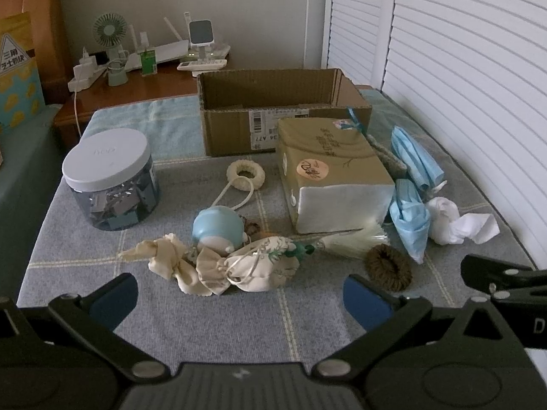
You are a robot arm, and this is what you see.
Q: Which side of the white-lidded jar, right or left as the camera sees it, would you poke so that it slides farther from the brown scrunchie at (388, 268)?
A. left
B. right
A: B
Q: Should a person facing the camera turn left to look at the white-lidded jar?
A. yes
B. no
A: B
Q: If you guide a person facing the camera toward the brown scrunchie by clock directions, with 12 straight ahead, is it closer to 3 o'clock or 9 o'clock?
A. 9 o'clock
B. 3 o'clock
A: A
Q: If a robot planned a grasp for the white-lidded jar assuming it was the size of the pale blue ball-shaped toy, would it overestimate or underestimate the object's width?
A. underestimate
B. overestimate
A: A
